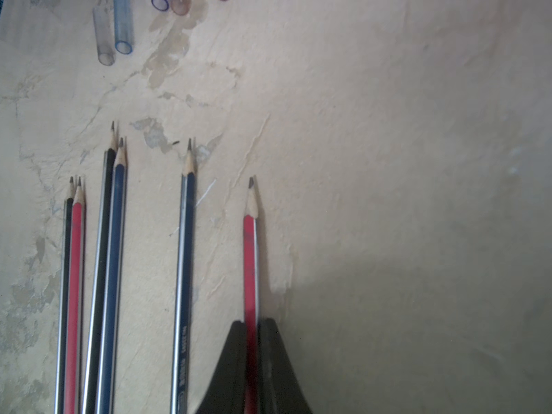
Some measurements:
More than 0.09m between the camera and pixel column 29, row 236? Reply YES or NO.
YES
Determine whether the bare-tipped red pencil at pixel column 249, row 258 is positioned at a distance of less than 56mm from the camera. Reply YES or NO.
NO
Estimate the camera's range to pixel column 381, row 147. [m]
0.090m
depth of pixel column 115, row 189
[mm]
134mm
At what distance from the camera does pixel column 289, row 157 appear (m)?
0.103m
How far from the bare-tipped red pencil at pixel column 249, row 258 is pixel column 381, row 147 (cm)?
6.7cm
